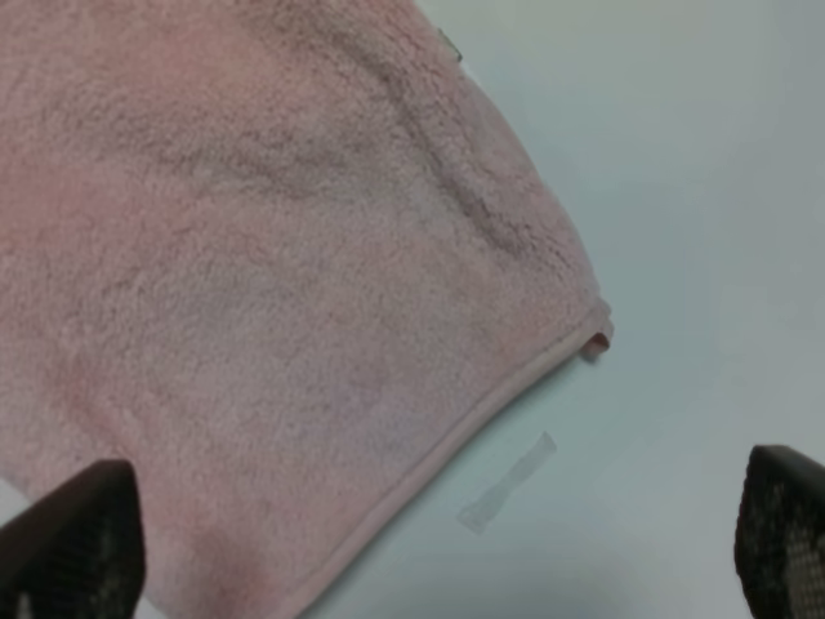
Tell the distance of the fingers tips to the hem at (516, 386). Roughly 4.4 inches
how much do we shift the wrist sideways to center the fingers on the small loop tag at (594, 344) Right by 2.3 inches
How far does the hand need to go straight ahead to be even with the small loop tag at (594, 344)? Roughly 5.0 inches
